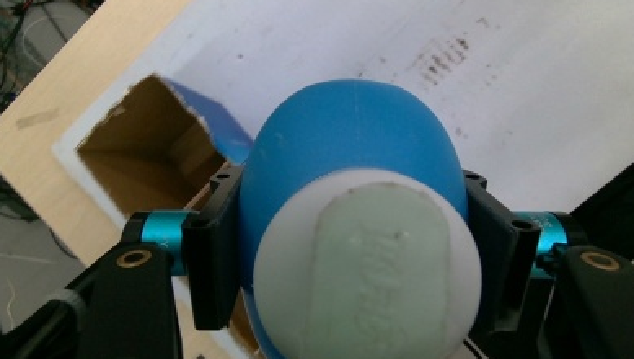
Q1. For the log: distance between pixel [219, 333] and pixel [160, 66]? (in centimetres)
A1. My estimate is 35.6 centimetres.

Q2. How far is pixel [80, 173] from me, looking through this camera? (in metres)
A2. The camera is 0.470 metres from pixel [80, 173].

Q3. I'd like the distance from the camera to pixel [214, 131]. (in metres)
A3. Looks like 0.296 metres.

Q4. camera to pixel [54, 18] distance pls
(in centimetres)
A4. 110.8 centimetres.

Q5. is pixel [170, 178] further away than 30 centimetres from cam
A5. Yes

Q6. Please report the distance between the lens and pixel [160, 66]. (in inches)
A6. Close to 17.6 inches.

